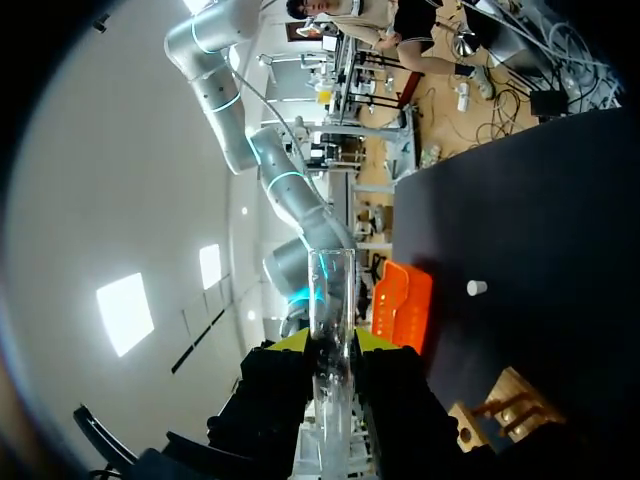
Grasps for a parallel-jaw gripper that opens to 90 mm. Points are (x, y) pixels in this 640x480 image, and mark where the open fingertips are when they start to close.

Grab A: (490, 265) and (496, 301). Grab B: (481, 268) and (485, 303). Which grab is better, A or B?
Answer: B

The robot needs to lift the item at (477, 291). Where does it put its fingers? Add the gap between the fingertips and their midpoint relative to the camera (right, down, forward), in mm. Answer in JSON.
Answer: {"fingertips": [[481, 297], [482, 275]], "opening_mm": 33, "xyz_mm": [219, 53, 250]}

